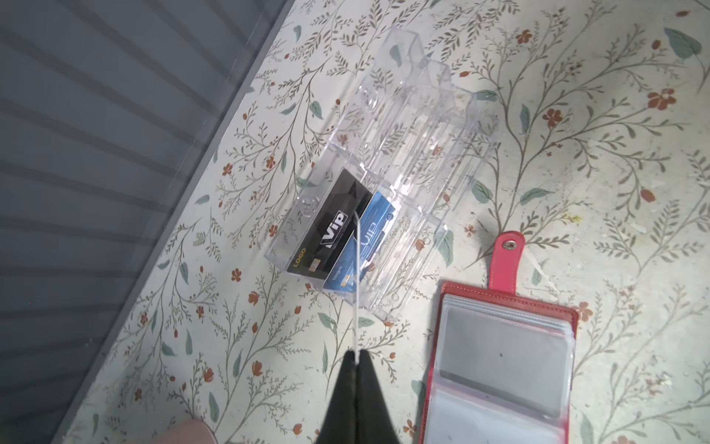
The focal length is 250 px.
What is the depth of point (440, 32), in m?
0.291
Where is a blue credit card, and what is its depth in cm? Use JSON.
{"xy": [381, 211], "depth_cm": 21.6}
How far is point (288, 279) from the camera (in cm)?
29.9
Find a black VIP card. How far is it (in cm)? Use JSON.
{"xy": [348, 198], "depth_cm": 20.6}
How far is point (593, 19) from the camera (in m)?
0.239
